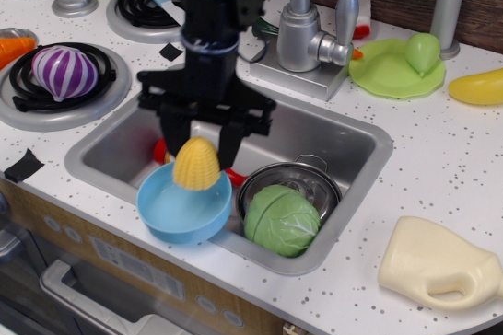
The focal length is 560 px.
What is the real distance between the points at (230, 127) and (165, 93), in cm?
5.4
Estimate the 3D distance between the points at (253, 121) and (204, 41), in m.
0.075
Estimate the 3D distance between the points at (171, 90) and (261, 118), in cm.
6.7
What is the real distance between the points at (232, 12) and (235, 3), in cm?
1.6
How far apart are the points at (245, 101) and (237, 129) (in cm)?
2.1
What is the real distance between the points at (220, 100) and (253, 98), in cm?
2.5
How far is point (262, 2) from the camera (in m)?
0.370
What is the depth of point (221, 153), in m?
0.423
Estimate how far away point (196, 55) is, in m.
0.369
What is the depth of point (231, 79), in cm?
41.3
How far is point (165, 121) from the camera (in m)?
0.408
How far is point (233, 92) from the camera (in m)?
0.403
